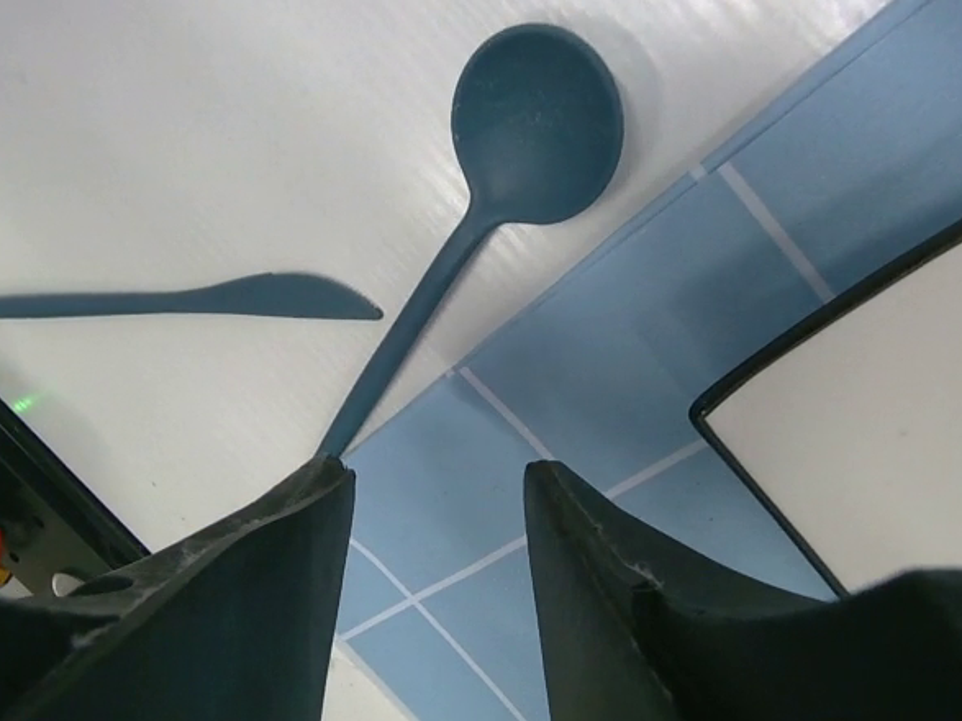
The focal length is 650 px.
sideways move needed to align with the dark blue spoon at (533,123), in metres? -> Should be 0.022 m to the right.
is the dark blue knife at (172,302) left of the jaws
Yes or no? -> Yes.
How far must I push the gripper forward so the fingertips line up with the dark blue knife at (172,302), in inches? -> That'd be 3.1 in.
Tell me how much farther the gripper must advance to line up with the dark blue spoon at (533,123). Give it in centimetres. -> 6.0 cm in the pointing direction.
